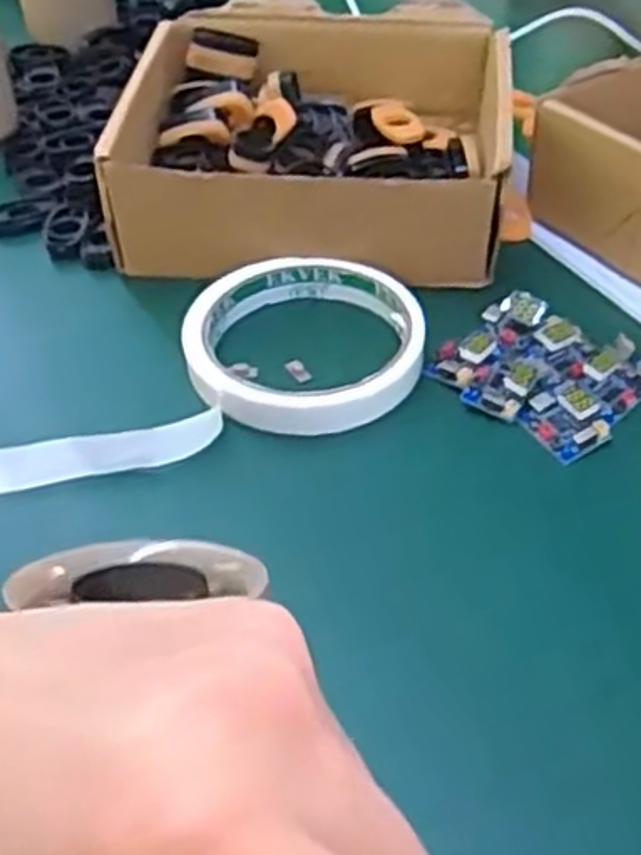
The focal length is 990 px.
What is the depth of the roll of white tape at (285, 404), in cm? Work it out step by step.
Edge pixels: (180, 344), (425, 344)
Actual size: about 9.6 cm
Size in the image = 425 - 180 = 245 px
Distance from the camera = focal length * actual size / size in the image = 990 * 9.6 / 245 = 38.8 cm
